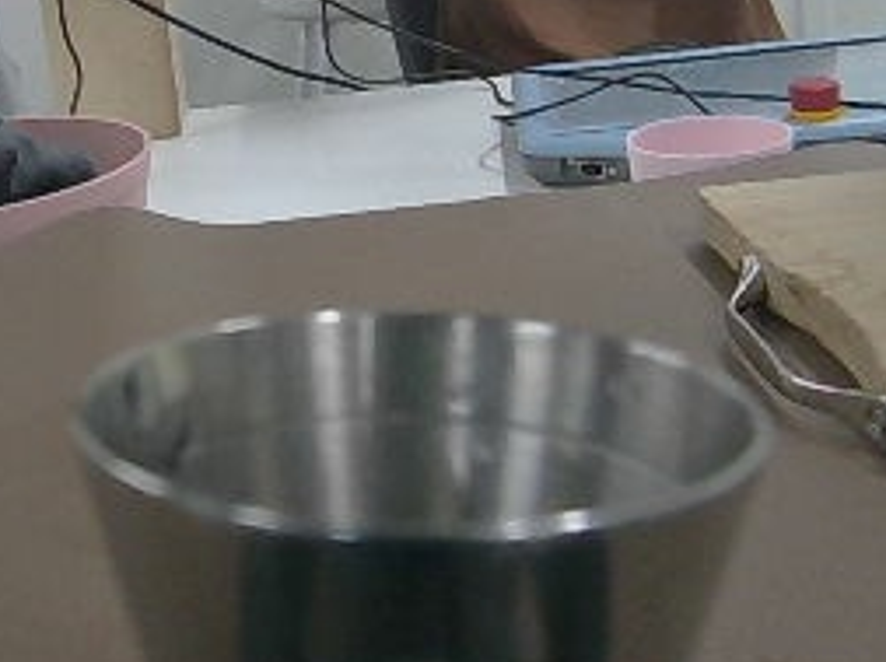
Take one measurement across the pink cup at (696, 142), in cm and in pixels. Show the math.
Physical size: about 7.5 cm
Edges: (630, 152), (793, 129)
Size in the image = sqrt((793 - 630)^2 + (152 - 129)^2) = 165 px
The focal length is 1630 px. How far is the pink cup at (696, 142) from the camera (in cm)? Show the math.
Distance from the camera = focal length * physical size / size in the image = 1630 * 7.5 / 165 = 74.1 cm
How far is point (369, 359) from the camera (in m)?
0.246
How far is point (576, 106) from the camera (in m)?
1.069
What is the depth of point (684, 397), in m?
0.226
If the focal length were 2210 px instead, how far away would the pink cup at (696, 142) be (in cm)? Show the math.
Distance from the camera = focal length * physical size / size in the image = 2210 * 7.5 / 165 = 100.5 cm
